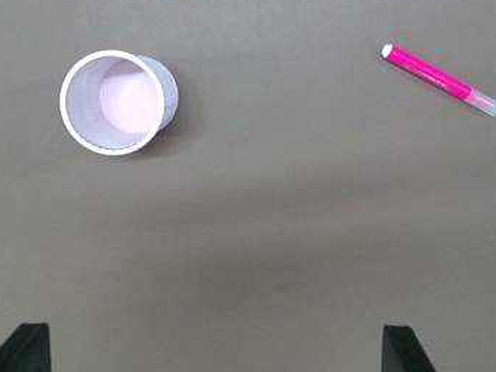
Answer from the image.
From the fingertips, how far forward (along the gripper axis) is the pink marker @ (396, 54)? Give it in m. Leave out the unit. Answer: 0.406
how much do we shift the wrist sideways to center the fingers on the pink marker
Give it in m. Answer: right by 0.152
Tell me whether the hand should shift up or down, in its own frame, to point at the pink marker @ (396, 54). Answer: up
